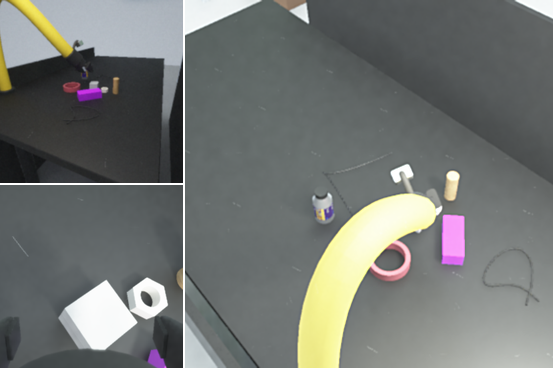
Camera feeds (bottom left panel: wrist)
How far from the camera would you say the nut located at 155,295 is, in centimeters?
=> approximately 25.1 centimeters
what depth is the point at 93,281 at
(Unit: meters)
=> approximately 0.250 meters
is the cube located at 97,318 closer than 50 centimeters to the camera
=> yes
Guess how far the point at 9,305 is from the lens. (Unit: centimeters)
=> approximately 22.4 centimeters
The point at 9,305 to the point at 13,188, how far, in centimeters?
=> approximately 12.4 centimeters
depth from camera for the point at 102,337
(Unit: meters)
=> approximately 0.192 meters
